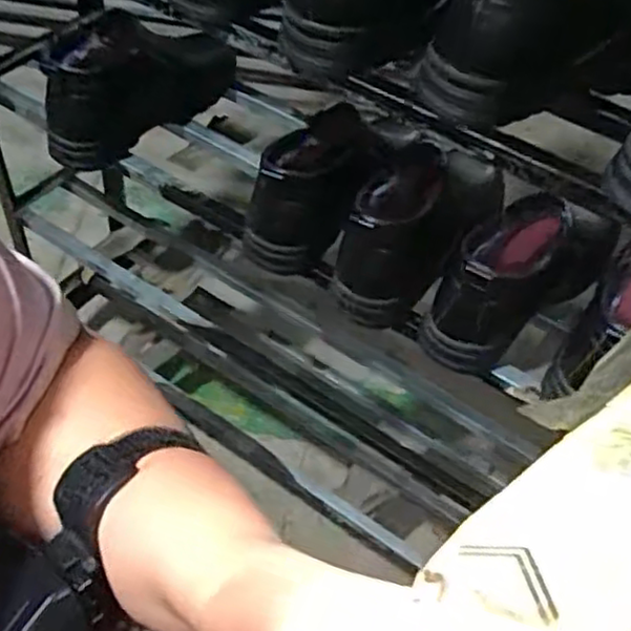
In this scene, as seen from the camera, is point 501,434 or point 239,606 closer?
point 239,606

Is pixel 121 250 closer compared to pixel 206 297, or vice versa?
pixel 121 250

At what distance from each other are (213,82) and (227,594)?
0.791 metres

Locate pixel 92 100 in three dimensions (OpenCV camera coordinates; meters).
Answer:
(-0.244, -0.235, 0.797)

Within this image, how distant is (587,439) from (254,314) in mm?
1150

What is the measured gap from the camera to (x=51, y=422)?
1.084ft

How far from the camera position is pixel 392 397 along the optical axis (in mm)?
1251

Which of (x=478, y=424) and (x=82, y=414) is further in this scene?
(x=478, y=424)

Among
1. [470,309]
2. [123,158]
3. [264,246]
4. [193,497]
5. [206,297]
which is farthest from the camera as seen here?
[206,297]

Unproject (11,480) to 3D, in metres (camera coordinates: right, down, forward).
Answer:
(-0.141, 0.076, 0.329)

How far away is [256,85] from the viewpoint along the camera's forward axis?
938 mm

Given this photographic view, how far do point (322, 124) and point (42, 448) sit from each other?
533mm

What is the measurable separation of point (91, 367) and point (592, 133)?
47.0 cm

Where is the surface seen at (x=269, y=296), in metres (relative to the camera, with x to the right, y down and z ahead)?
(-0.067, -0.027, 1.046)

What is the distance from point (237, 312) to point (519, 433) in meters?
0.565

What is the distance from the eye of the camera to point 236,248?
113.3 cm

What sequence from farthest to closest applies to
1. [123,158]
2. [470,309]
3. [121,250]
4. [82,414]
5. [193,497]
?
[121,250] → [123,158] → [470,309] → [82,414] → [193,497]

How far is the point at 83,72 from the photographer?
76.7 cm

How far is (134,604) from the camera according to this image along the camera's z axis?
0.937ft

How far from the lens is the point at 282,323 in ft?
4.179

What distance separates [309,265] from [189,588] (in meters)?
0.556

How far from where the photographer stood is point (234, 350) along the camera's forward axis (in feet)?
3.266

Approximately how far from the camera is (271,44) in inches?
24.75
